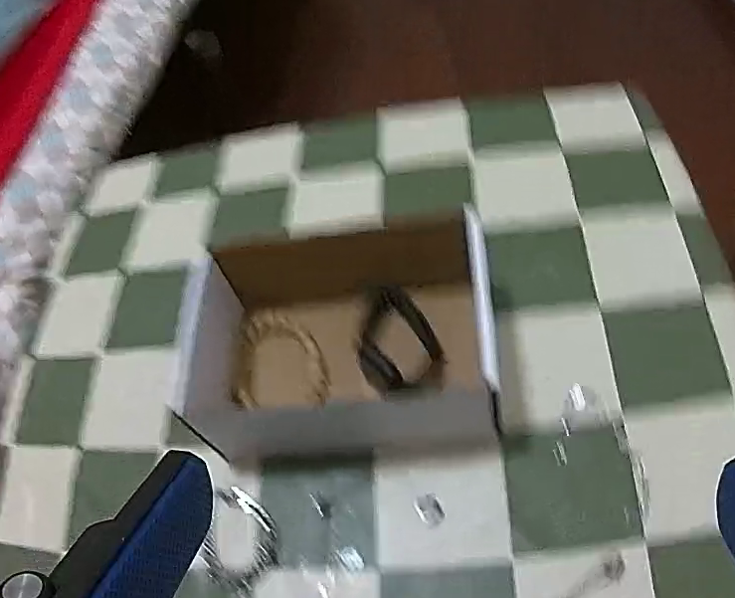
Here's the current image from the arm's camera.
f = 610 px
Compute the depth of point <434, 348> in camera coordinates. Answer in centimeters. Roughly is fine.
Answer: 39 cm.
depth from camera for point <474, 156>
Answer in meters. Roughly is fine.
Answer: 0.49 m.
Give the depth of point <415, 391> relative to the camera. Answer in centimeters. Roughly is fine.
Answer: 37 cm.
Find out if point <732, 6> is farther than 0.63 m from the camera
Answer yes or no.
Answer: Yes.
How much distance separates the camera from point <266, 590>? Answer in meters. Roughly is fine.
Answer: 0.33 m.
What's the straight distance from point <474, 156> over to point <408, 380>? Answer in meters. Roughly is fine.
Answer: 0.21 m.
